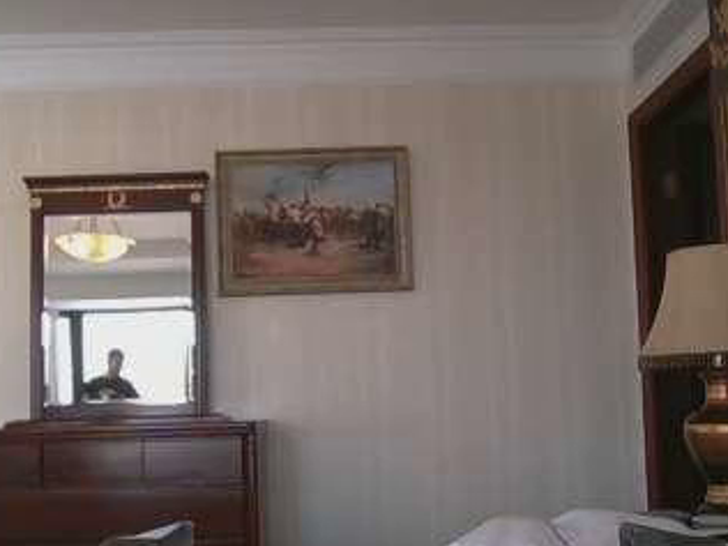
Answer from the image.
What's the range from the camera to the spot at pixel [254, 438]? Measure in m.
It's 3.19 meters away.

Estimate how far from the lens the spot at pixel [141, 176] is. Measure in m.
3.70 meters from the camera.

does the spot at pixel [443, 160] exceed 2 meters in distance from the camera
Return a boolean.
true

